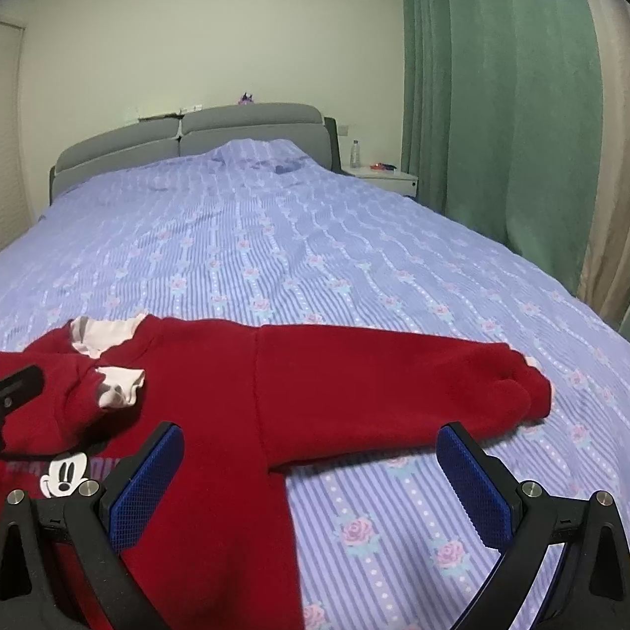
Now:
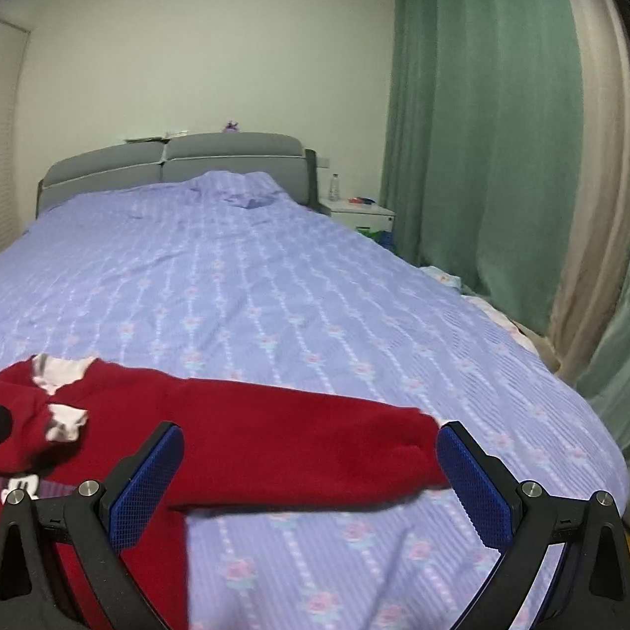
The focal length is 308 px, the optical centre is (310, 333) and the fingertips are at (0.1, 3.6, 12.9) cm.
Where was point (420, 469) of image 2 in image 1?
[521, 401]
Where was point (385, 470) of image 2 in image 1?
[488, 404]
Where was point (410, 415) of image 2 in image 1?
[502, 350]
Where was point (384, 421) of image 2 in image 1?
[478, 356]
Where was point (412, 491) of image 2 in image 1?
[513, 426]
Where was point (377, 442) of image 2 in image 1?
[475, 377]
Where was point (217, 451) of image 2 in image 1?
[315, 396]
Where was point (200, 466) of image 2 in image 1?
[292, 415]
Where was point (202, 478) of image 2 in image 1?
[297, 428]
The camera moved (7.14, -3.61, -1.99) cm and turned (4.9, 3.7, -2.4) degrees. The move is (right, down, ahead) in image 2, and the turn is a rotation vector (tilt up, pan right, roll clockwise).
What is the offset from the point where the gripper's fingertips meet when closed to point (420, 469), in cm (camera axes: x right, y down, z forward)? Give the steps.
Match in image 1: (521, 401)
Lens distortion: too large to triangulate
Depth by eye ~ 24.9 cm
Right of the camera ~ 10.2 cm
Down from the camera ~ 12.4 cm
From the fingertips = (right, down, depth) - fingertips = (10.2, 12.4, 24.9) - (0.1, 3.6, 12.9) = (10.1, 8.8, 12.0) cm
Would closing now pinch that exact spot? no
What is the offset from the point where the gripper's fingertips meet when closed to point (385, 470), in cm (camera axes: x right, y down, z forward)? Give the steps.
Match in image 1: (488, 404)
Lens distortion: too large to triangulate
Depth by eye ~ 25.1 cm
Right of the camera ~ 6.7 cm
Down from the camera ~ 12.3 cm
From the fingertips = (right, down, depth) - fingertips = (6.7, 12.3, 25.1) - (0.1, 3.6, 12.9) = (6.6, 8.7, 12.2) cm
Would closing now pinch that exact spot? no
